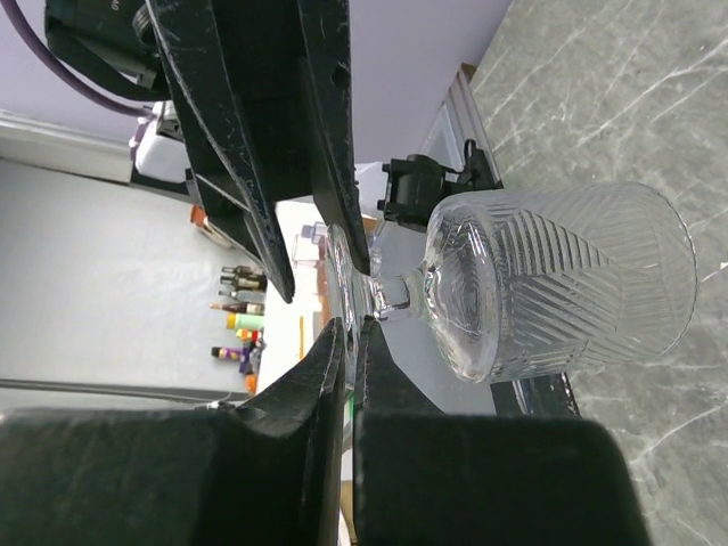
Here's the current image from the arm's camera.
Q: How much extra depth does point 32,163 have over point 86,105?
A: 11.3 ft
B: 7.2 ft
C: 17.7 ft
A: B
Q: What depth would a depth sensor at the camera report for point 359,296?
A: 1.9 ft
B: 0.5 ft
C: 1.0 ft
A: B
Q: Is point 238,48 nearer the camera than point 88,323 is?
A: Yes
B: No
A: A
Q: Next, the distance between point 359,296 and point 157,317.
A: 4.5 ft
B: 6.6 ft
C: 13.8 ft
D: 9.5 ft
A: D
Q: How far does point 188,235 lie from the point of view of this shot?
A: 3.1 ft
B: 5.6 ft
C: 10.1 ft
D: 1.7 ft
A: C
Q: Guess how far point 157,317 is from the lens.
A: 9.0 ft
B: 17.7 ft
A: A
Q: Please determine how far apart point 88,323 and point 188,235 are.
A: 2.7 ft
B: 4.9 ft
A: A
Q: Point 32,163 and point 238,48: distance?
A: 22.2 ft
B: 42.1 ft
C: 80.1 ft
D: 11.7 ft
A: D
